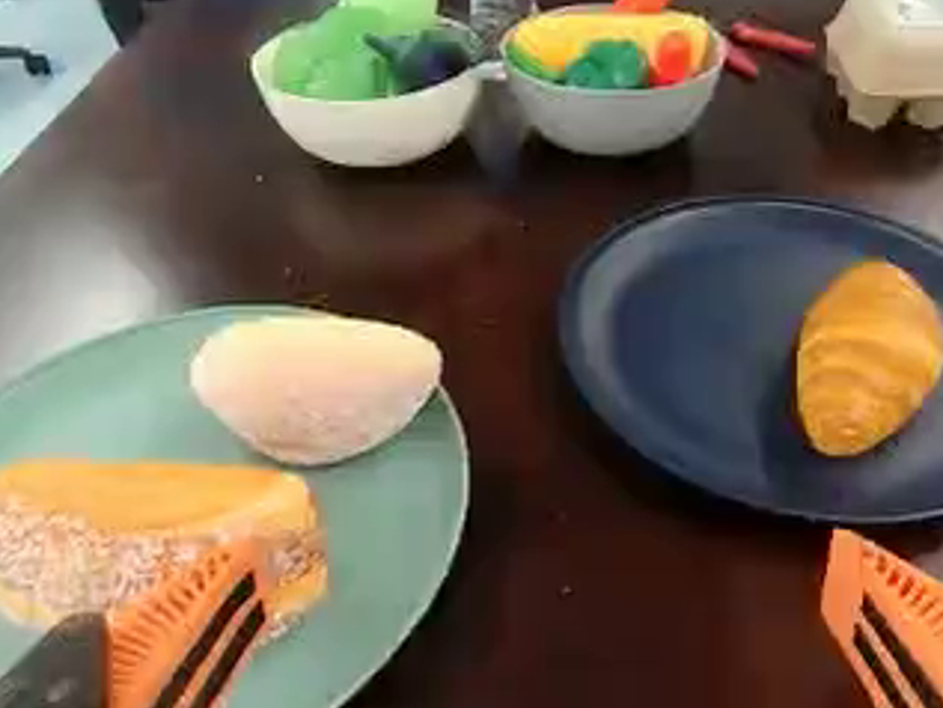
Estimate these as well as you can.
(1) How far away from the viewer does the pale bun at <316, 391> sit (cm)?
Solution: Around 30.7 centimeters.
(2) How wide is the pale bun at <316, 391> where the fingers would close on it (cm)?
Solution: I'd put it at 6.9 centimeters.
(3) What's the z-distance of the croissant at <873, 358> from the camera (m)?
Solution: Its depth is about 0.328 meters.
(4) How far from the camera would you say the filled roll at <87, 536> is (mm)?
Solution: Roughly 238 millimeters.
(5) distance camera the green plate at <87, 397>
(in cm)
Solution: I'd say 35.8 centimeters.
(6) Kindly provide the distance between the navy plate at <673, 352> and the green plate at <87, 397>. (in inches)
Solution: Straight line: 11.9 inches.
